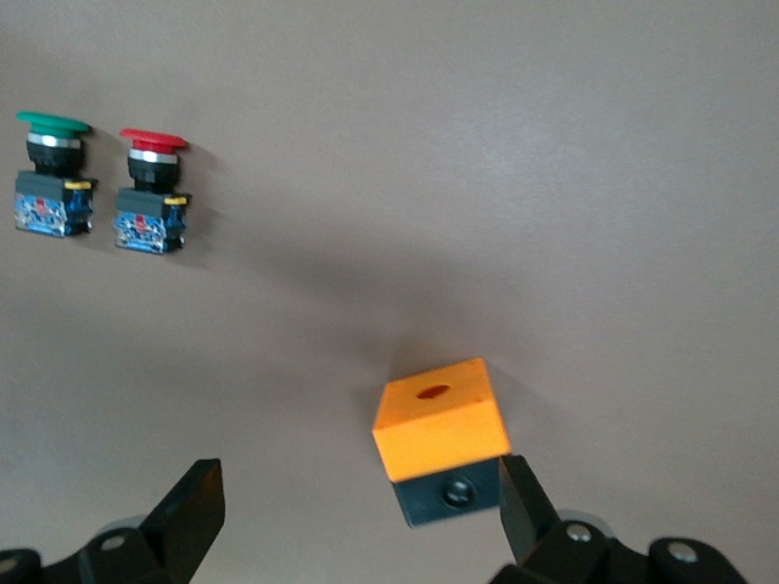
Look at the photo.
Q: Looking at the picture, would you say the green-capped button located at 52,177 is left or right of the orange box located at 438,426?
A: Left.
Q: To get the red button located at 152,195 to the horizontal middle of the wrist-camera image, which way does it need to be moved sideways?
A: Right.
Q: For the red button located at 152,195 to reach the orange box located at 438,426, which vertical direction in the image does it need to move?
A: Down.
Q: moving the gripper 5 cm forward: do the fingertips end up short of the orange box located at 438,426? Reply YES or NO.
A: YES.
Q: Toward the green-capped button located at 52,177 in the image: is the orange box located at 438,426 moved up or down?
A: Up.
